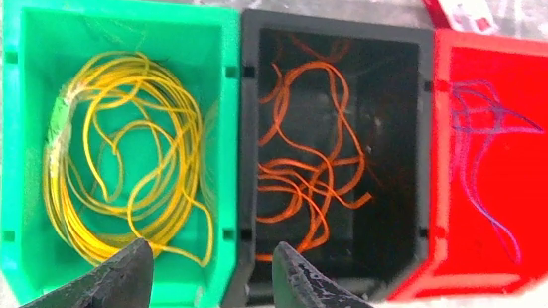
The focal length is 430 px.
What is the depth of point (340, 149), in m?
0.33
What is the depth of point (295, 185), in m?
0.31
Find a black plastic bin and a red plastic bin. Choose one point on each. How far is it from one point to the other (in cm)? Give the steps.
Black plastic bin: pixel (371, 252), depth ≈ 30.8 cm
Red plastic bin: pixel (512, 84), depth ≈ 31.6 cm
Offset in the image plane ≈ 16.5 cm
Depth offset = 31.6 - 30.8 = 0.8 cm
Straight-line distance = sqrt(offset in the image plane^2 + depth offset^2) = sqrt(16.5^2 + 0.8^2) = 16.5 cm
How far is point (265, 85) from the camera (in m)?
0.30
